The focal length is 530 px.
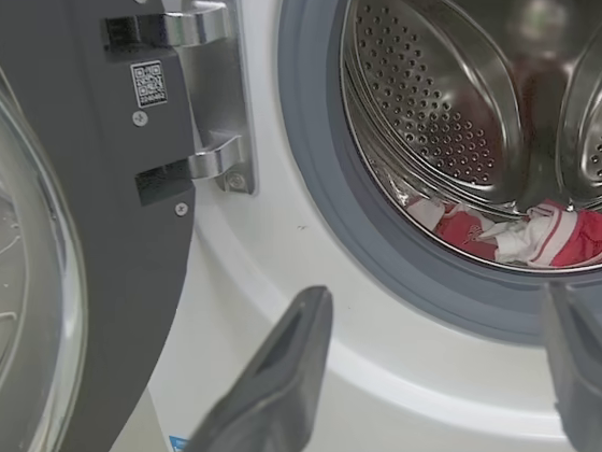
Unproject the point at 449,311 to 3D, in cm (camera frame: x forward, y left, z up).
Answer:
(38.1, -10.7, -6.4)

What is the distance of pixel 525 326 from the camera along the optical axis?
365 mm

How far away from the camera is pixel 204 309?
0.434 meters

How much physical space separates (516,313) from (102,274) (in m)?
0.262

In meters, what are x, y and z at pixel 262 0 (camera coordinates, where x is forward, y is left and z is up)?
(0.330, 0.020, 0.128)

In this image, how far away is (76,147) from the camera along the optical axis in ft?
0.940

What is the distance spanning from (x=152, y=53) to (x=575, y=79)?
53.4 centimetres

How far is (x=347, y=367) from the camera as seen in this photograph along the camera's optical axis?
426 mm

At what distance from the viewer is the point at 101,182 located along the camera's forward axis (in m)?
0.301

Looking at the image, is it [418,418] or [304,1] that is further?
[418,418]

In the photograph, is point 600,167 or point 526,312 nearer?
point 526,312

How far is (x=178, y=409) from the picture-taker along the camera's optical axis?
0.507 metres

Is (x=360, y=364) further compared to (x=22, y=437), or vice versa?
(x=360, y=364)

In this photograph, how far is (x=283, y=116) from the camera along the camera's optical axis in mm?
358

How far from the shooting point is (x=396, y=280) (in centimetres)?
38.5

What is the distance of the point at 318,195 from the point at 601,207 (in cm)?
49.1

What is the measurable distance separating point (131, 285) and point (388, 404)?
0.212 metres

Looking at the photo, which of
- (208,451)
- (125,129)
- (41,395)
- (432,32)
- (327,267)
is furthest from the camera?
(432,32)

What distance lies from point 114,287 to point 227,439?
261 millimetres

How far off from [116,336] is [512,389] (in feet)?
0.920

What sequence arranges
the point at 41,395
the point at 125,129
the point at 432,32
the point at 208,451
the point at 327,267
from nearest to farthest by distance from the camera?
the point at 208,451 < the point at 41,395 < the point at 125,129 < the point at 327,267 < the point at 432,32

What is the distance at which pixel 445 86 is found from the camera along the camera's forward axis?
68.7 cm

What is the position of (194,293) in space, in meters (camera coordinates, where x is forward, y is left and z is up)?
(0.429, 0.077, -0.051)
